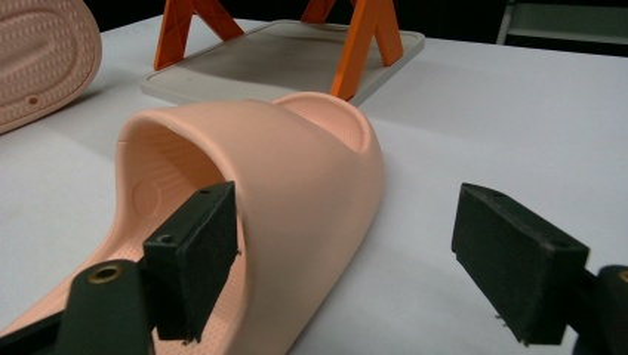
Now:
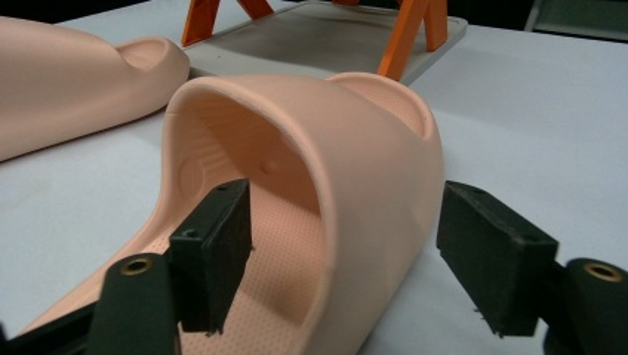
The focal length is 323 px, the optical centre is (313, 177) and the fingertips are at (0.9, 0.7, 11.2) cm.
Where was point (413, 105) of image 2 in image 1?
[356, 122]
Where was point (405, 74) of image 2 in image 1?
[360, 90]
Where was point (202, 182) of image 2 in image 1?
[157, 201]
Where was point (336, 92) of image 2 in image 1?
[273, 116]
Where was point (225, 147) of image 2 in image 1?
[179, 168]
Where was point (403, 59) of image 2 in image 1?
[356, 75]
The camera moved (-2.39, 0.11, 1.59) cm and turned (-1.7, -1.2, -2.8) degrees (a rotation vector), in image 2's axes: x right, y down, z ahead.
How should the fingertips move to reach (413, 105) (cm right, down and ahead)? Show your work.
Match in image 1: (356, 122)
Lens distortion: small
With the camera's turn undone = (356, 122) rotated by (1.7, 1.2, 2.8) degrees = (366, 114)
Parallax in x = 366 − 413 = -47 px
Pixels from centre = 366 − 313 = 53 px
Depth = (focal length × move right − pixels from centre × move ahead) / parallax = (323 × (-2.39) − 53 × 1.59) / (-47) = (-771.97 − 84.27) / (-47) = -856.24 / (-47) = 18.2 cm
Right of the camera = (x − centre x) × depth / focal length = (413 − 313) × 18.2 / 323 = 5.6 cm
Down from the camera = (y − centre y) × depth / focal length = (105 − 177) × 18.2 / 323 = -4.1 cm
From the fingertips = (right, down, depth) − fingertips = (5.6, -4.1, 18.2) − (0.9, 0.7, 11.2) = (4.7, -4.8, 7.0) cm
Is that point where the fingertips would close? no
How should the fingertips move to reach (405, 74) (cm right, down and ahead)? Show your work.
Match in image 1: (360, 90)
Lens distortion: small
With the camera's turn undone = (360, 90) rotated by (1.7, 1.2, 2.8) degrees = (372, 82)
Parallax in x = 372 − 405 = -33 px
Pixels from centre = 372 − 313 = 59 px
Depth = (focal length × move right − pixels from centre × move ahead) / parallax = (323 × (-2.39) − 59 × 1.59) / (-33) = (-771.97 − 93.81) / (-33) = -865.78 / (-33) = 26.2 cm
Right of the camera = (x − centre x) × depth / focal length = (405 − 313) × 26.2 / 323 = 7.5 cm
Down from the camera = (y − centre y) × depth / focal length = (74 − 177) × 26.2 / 323 = -8.4 cm
From the fingertips = (right, down, depth) − fingertips = (7.5, -8.4, 26.2) − (0.9, 0.7, 11.2) = (6.6, -9.1, 15.0) cm
Is that point where the fingertips would close? no
